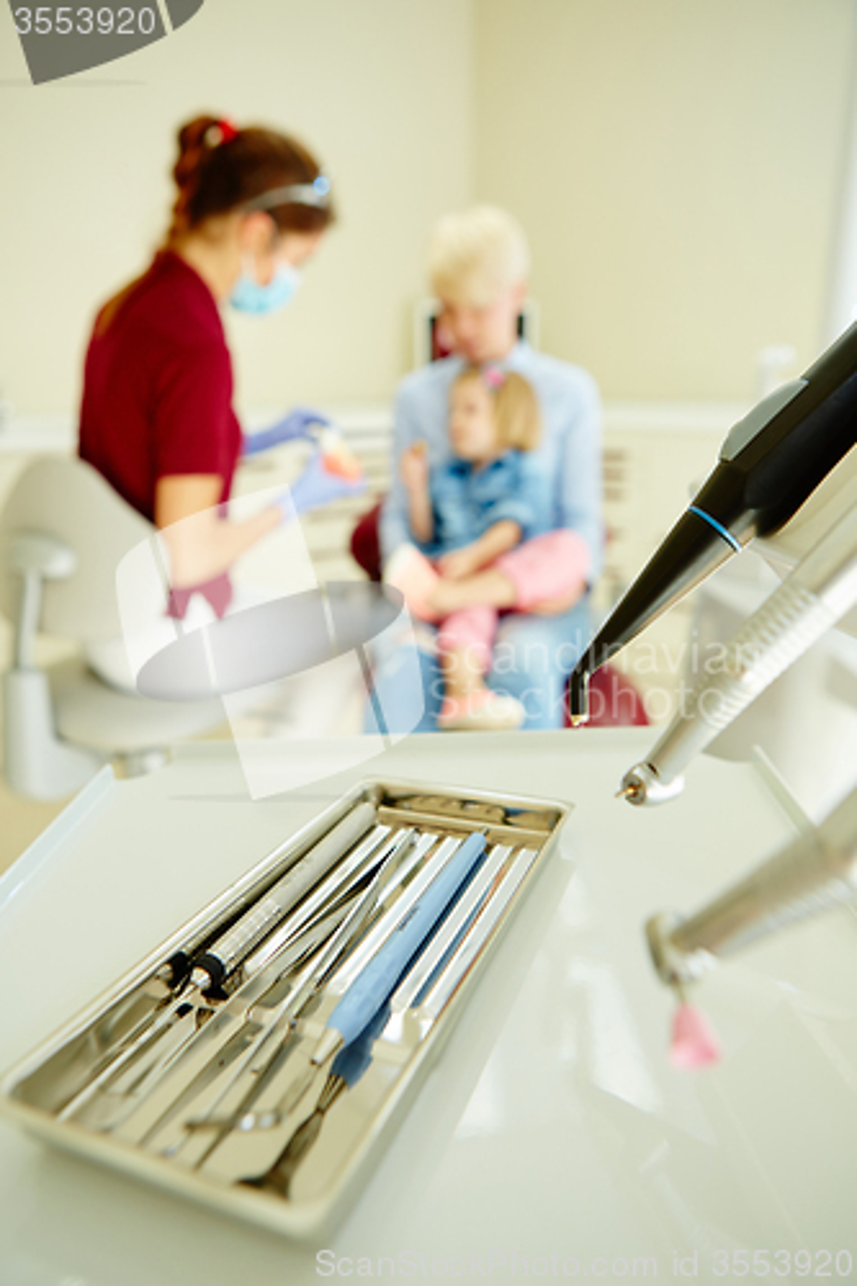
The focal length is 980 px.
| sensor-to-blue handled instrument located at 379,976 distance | 27.1 cm |
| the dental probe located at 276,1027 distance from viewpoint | 26.2 cm |
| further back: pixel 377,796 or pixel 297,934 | pixel 377,796 |
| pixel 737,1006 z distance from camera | 27.4 cm |
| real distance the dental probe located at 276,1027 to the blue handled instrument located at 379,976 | 3.0 cm |
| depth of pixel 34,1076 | 24.0 cm |
